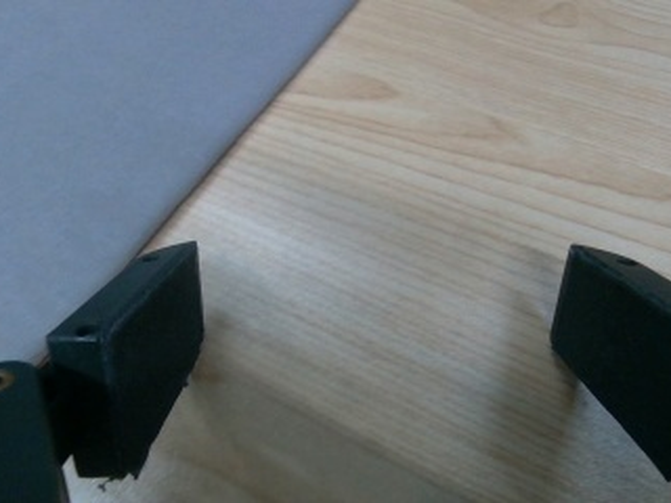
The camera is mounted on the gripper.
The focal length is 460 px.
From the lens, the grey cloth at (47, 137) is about 129mm away.
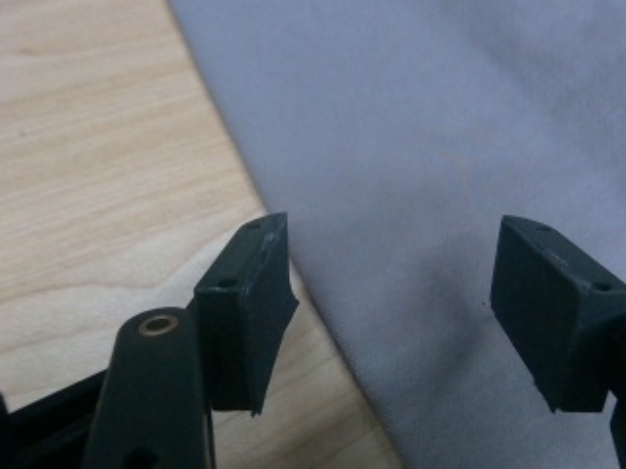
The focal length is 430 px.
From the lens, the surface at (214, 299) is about 72mm away.
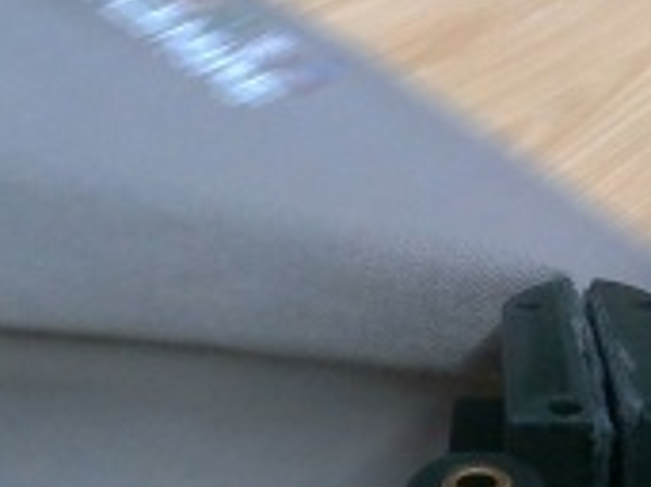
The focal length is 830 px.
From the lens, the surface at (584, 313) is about 113mm away.
